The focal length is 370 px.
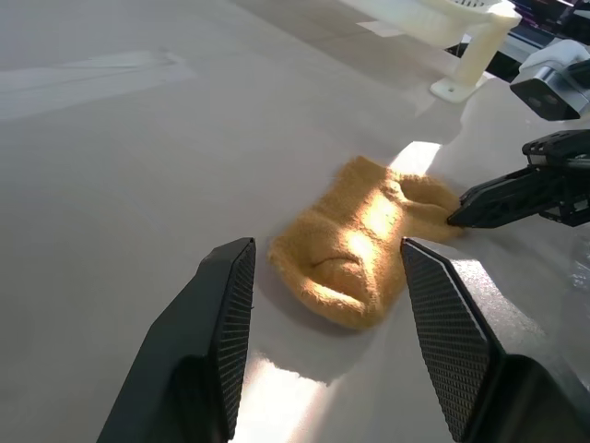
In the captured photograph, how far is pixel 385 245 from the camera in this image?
21.8 cm

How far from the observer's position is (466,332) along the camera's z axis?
0.067 m

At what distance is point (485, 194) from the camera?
24.7 cm

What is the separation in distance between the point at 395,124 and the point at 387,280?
0.210 m

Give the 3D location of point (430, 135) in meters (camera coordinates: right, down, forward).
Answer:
(0.135, -0.089, 0.362)

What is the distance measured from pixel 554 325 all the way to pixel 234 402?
0.224m

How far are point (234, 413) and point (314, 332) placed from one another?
98mm

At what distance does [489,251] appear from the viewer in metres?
0.251

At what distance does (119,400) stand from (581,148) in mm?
270

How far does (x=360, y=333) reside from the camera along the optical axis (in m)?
0.176

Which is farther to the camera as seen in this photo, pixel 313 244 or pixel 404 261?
pixel 313 244

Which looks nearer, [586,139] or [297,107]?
[586,139]

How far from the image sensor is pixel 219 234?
0.638 feet

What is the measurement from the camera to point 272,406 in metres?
0.140

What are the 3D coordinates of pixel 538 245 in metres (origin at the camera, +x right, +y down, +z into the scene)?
(0.185, 0.017, 0.273)

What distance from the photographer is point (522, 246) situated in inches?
10.45

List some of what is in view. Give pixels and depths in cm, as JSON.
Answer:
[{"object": "sock", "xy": [359, 250], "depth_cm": 19.9}]

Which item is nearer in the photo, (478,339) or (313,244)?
(478,339)
